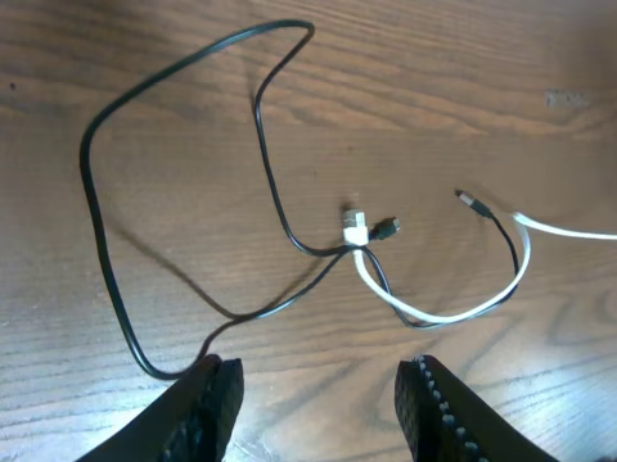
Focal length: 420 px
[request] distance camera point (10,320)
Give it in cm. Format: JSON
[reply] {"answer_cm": 22.2}
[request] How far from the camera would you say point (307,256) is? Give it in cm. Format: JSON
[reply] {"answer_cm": 30.4}
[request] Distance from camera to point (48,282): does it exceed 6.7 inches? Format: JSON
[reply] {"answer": true}
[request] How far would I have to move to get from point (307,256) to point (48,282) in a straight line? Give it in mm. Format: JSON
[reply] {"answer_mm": 160}
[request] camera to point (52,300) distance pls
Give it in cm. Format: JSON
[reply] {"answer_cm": 23.1}
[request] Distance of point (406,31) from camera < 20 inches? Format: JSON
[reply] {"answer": true}
